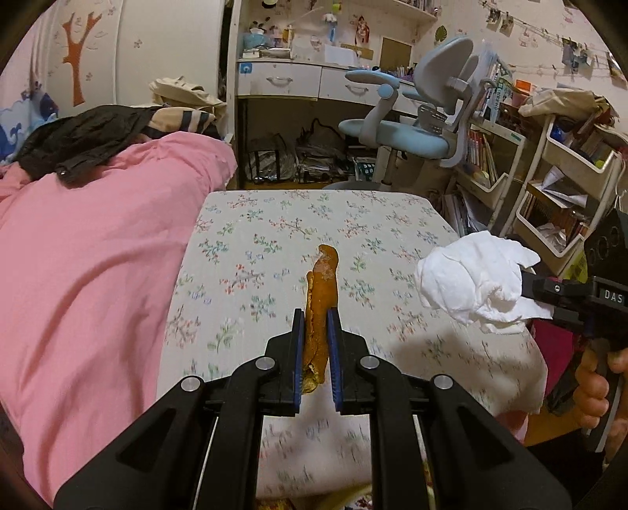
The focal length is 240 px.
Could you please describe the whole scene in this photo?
A dark gripper with two jaws points towards a long, thin golden-brown item on a surface covered in floral cloth, with a crumpled white cloth or tissue to the right. A bed with a pink cover is on the left, and a desk, a blue and grey chair and carts full of belongings are in the background. On the right edge, a hand is holding another black gripper-like device.

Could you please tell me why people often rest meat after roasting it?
Resting helps the meat keep more of its juices when it is sliced.

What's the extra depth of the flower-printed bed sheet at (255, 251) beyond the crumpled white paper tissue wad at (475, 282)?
roughly 21 cm

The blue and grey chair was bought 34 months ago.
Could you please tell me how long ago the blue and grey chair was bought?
34 months ago

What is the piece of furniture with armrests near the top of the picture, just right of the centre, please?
A blue and grey desk chair

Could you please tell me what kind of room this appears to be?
It appears to be a bedroom with a desk area.

